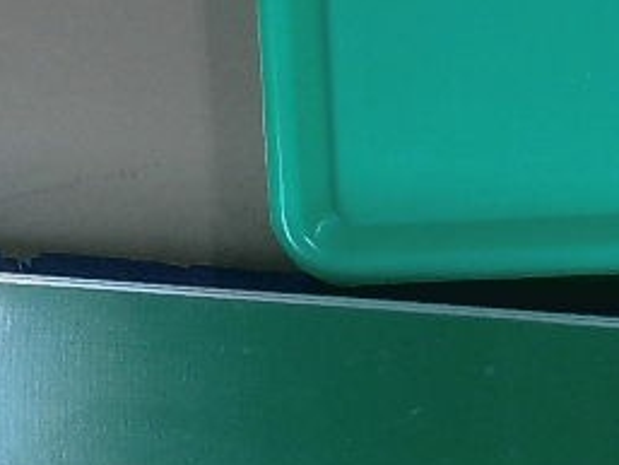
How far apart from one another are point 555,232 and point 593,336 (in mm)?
64

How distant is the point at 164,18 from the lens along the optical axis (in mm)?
441

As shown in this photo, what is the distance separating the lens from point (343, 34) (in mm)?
430

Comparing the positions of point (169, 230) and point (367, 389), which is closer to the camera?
point (367, 389)

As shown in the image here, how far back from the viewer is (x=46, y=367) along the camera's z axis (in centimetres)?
38.0

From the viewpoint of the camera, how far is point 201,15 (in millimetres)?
439

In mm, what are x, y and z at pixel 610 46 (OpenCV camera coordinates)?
(113, -70, 425)

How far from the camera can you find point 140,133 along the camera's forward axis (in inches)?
17.45

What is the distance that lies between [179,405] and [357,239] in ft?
0.307

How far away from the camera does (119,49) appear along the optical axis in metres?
0.442

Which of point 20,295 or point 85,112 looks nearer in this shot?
point 20,295

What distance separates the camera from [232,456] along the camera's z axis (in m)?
0.377

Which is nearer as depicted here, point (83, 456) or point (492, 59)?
point (83, 456)

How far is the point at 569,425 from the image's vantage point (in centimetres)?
36.9

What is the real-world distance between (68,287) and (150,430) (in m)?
0.055

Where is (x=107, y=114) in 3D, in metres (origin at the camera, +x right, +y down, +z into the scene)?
(-0.077, -0.045, 0.444)

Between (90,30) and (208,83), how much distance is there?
0.049m

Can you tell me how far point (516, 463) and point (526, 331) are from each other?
0.046 m

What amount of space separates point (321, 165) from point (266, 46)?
4.7 centimetres

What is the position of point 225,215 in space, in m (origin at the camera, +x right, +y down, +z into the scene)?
(-0.033, -0.006, 0.442)

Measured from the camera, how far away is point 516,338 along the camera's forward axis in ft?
1.207
